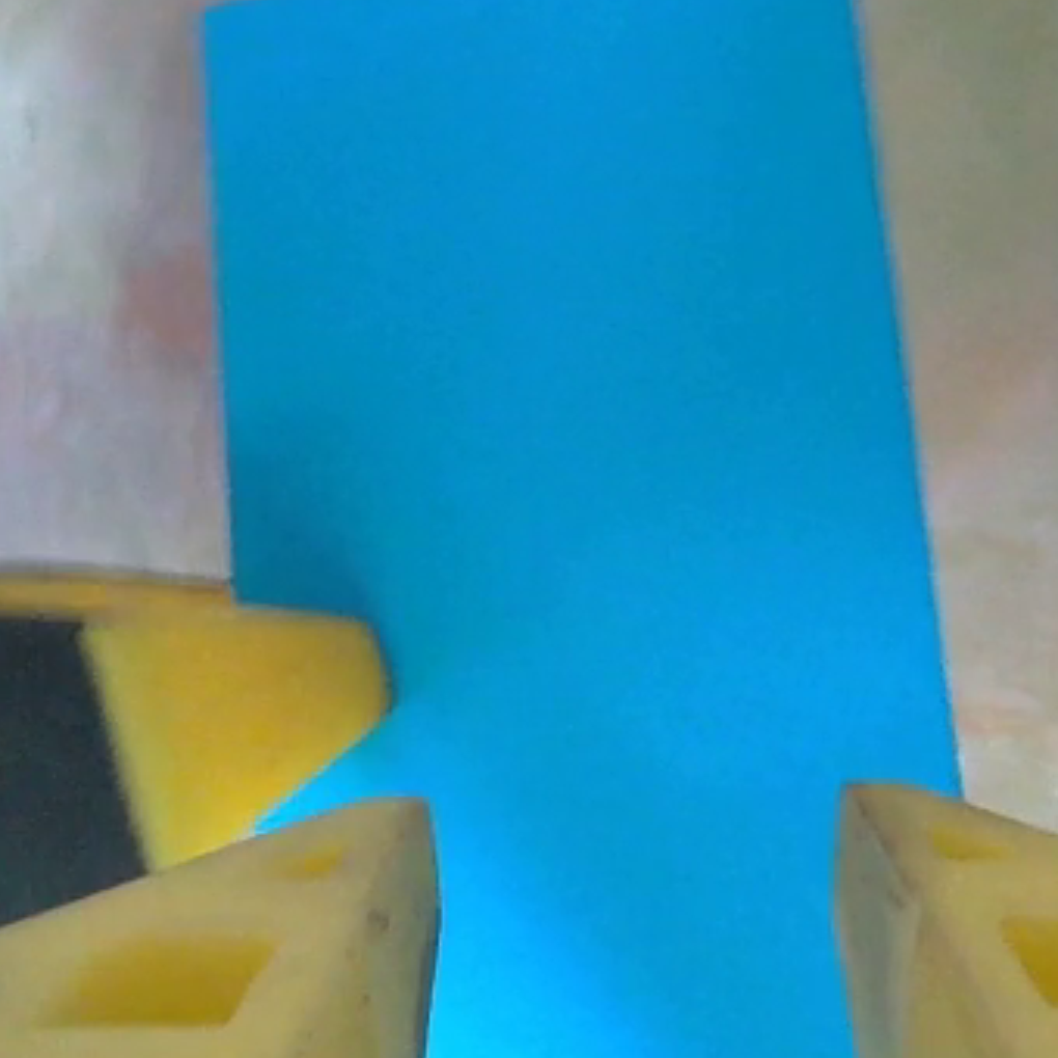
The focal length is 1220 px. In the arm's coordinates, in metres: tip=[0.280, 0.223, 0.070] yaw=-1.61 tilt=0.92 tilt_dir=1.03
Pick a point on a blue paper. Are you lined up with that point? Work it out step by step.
Blue paper: pixel (564, 390)
Spot straight below the gripper: (1053, 681)
Error right in the image ~ -0.067 m
Error up in the image ~ 0.031 m
Image right, in the arm's axes = (cos(yaw), sin(yaw)) = (cos(-1.61), sin(-1.61)) = (-0.039, -0.999)
Image up, in the arm's axes = (-sin(yaw), cos(yaw)) = (0.999, -0.039)
Move = error right * image right + error up * image up = -0.067 * (-0.039, -0.999) + 0.031 * (0.999, -0.039) = (0.034, 0.066) m
New position = tip + move = (0.280, 0.223) + (0.034, 0.066) = (0.314, 0.289) m
Distance to move = sqrt(0.034**2 + 0.066**2) = 0.074 m
Lined up (within 0.02 m)? 0.074 >= 0.02, so no
